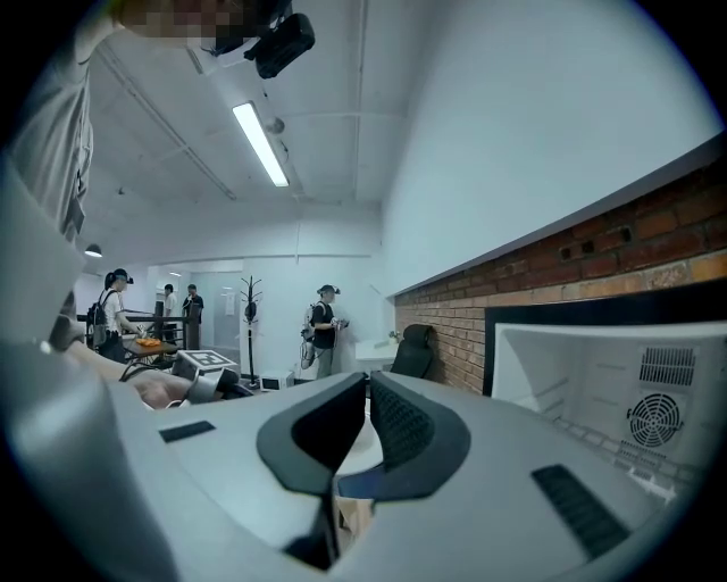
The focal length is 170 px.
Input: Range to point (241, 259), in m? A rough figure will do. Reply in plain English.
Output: The depth of point (241, 259) is 2.7 metres.
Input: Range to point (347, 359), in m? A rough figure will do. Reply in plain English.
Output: The depth of point (347, 359) is 2.6 metres.
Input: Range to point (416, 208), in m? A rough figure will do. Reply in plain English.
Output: The depth of point (416, 208) is 1.2 metres.
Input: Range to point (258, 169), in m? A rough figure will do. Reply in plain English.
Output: The depth of point (258, 169) is 2.2 metres.
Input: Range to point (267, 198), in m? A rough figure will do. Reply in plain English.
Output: The depth of point (267, 198) is 2.8 metres.
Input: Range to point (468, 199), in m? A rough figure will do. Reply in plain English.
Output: The depth of point (468, 199) is 0.6 metres.
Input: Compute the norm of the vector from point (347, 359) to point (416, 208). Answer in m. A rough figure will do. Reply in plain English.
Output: As the crow flies, point (347, 359) to point (416, 208) is 2.3 metres.
